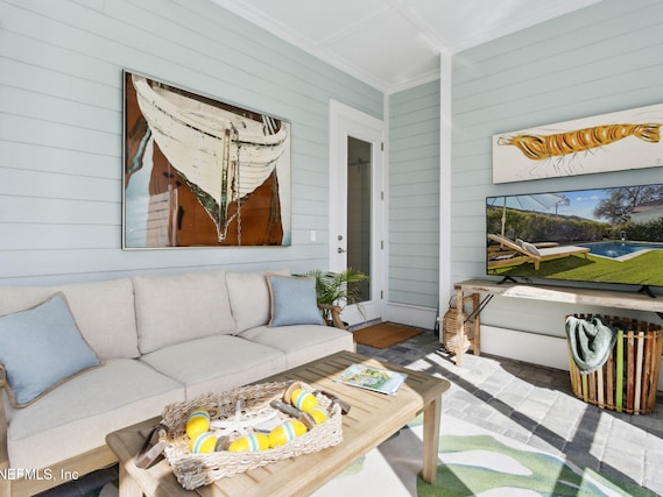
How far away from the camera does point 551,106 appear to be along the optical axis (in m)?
3.37

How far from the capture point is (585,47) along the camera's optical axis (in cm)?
321

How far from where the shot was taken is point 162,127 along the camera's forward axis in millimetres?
2678

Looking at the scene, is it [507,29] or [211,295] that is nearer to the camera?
[211,295]

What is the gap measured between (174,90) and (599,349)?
3.48m

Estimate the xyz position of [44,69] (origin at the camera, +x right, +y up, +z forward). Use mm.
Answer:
(-1703, 1065, 2170)

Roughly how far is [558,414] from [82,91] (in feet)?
12.1

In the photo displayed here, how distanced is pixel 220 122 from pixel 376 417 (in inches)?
102

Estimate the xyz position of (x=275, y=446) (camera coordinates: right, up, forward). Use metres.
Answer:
(-0.18, -0.64, 1.20)

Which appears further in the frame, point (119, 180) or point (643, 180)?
point (643, 180)

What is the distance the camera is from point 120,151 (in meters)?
2.50

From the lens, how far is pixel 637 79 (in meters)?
2.98

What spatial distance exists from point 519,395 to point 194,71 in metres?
3.47

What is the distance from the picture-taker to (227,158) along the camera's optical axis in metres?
3.10

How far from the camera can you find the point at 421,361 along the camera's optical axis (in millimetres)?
3435

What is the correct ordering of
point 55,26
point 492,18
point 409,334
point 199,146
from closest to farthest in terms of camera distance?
point 55,26
point 199,146
point 492,18
point 409,334

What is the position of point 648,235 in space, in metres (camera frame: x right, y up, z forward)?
(2.32, 0.09, 2.79)

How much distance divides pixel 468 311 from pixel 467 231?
32.4 inches

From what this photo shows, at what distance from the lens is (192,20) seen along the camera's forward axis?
113 inches

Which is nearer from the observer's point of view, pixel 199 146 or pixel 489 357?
pixel 199 146

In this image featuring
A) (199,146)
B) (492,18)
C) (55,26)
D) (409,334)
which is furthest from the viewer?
(409,334)

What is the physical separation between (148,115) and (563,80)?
11.3 ft

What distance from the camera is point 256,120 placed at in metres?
3.33
